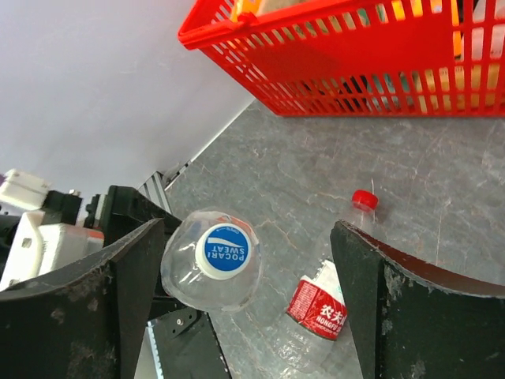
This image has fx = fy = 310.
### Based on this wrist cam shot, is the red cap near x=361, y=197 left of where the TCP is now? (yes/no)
no

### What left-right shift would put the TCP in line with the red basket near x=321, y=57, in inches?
3.7 in to the right

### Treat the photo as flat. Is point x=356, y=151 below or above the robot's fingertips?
above

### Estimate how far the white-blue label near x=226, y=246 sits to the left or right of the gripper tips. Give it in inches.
0.5 in to the left

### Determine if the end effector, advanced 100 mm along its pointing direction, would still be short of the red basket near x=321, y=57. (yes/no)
yes

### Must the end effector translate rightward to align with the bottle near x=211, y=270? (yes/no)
no

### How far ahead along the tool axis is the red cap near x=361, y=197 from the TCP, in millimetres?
~158 mm

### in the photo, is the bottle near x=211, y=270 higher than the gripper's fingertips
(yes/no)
no

